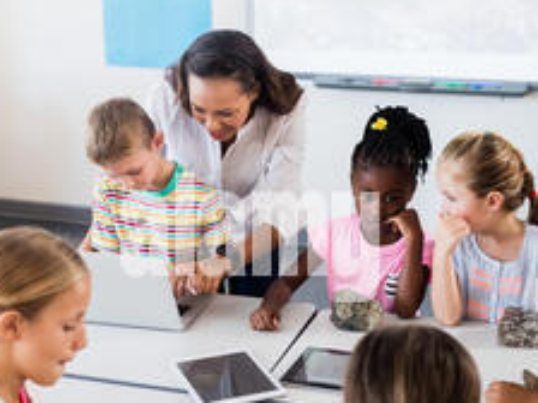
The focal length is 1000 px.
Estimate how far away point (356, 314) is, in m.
2.35
